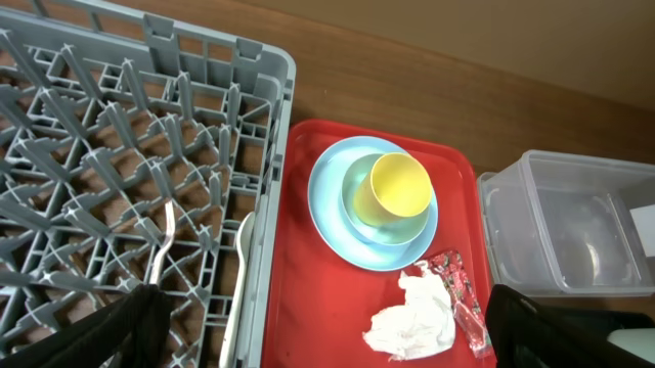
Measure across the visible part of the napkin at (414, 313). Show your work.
Actual size ≈ 9.6 cm
Opposite edges: (372, 322), (450, 307)
Size in pixels = √((450 - 372)² + (322 - 307)²) = 79 px
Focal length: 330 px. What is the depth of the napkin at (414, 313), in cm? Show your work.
Distance = focal length · actual size / size in pixels = 330 · 9.6 / 79 = 40.1 cm
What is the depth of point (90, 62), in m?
0.40
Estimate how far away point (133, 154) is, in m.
0.38
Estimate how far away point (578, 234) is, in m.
0.55
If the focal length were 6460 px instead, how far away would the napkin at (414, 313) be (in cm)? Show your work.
Distance = focal length · actual size / size in pixels = 6460 · 9.6 / 79 = 785.0 cm
